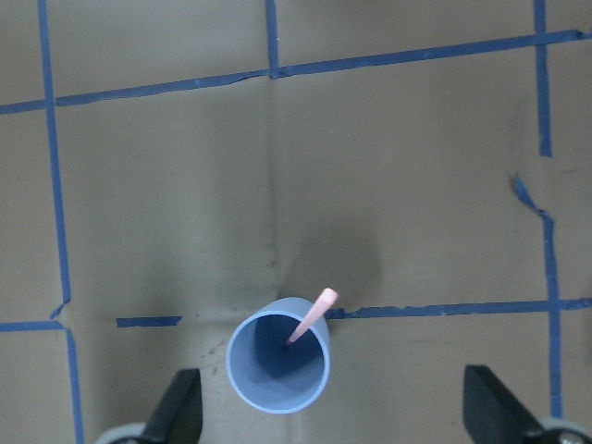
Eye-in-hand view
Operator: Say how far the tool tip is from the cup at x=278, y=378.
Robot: 23.0 centimetres from the fingertips.
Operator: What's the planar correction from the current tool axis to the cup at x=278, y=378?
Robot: Move 3.0 centimetres to the left and 9.8 centimetres down.
